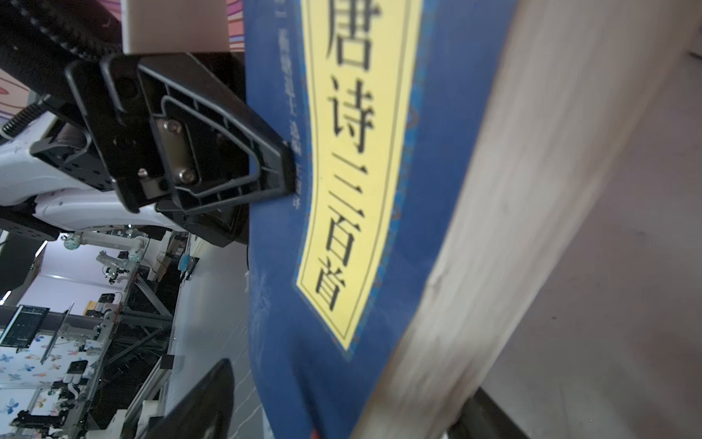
z offset the surface at x=102, y=216 from the surface at x=198, y=157: 0.18 m
larger camera distance the surface at x=647, y=205 or the surface at x=51, y=149: the surface at x=51, y=149
range offset the surface at x=616, y=324 behind the surface at x=232, y=137: 0.02 m
the surface at x=79, y=323 distance from lens: 2.24 m
distance the surface at x=616, y=324 to the surface at x=647, y=205: 0.05 m
the surface at x=232, y=137 distance from the surface at x=198, y=157: 0.04 m
point-to-point distance the surface at x=51, y=149–the surface at x=79, y=323: 3.08 m
